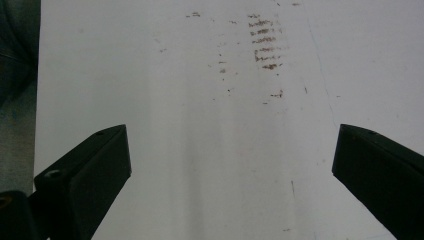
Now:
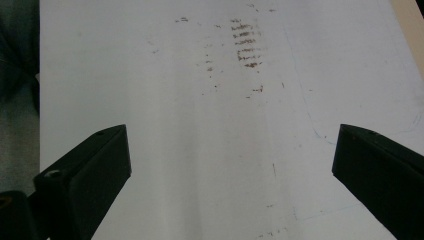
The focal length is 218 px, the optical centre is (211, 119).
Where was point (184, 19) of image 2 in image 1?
[196, 14]
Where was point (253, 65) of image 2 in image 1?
[272, 67]
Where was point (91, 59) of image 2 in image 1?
[93, 58]
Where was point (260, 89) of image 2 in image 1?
[279, 94]
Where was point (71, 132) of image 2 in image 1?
[69, 138]
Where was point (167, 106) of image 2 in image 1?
[174, 112]
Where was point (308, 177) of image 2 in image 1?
[332, 197]
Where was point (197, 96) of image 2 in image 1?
[207, 101]
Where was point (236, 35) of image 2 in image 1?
[254, 32]
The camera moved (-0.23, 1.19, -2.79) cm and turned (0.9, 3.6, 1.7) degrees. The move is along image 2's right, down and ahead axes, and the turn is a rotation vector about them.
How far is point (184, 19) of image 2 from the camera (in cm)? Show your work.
In image 1: (196, 14)
Lens distortion: small
Without the rotation = (196, 14) rotated by (-0.9, -3.6, -1.7) degrees = (179, 18)
Shift in x = 179 − 184 = -5 px, too small to triangulate
Estimated depth ≈ 27.6 cm
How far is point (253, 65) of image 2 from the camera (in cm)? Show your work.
In image 1: (272, 67)
Lens distortion: small
Without the rotation = (272, 67) rotated by (-0.9, -3.6, -1.7) degrees = (256, 70)
Shift in y = 70 − 65 = 5 px, too small to triangulate
Estimated depth ≈ 27.7 cm
